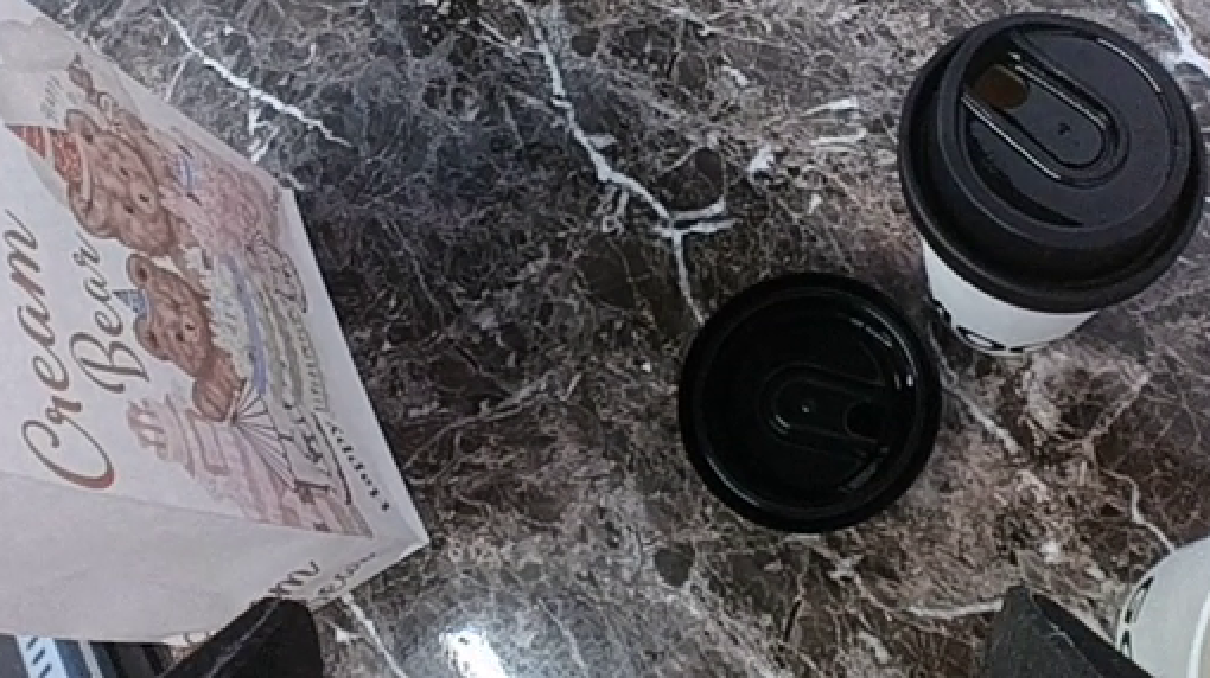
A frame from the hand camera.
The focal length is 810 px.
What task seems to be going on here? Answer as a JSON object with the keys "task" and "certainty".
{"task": "picking up the loose lid, perhaps to put it on the cup at the lower right", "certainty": "likely"}
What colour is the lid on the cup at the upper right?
The lid on that cup is black.
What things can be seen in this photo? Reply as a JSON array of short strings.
["paper bag with bear pictures", "paper cup with a lid on", "loose lid", "part of a white cup at the lower right edge", "marble-patterned surface", "dark gripper fingers"]
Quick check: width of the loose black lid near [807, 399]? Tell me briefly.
Best guess: 9 centimetres.
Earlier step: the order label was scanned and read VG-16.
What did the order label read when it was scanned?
The order label read VG-16.
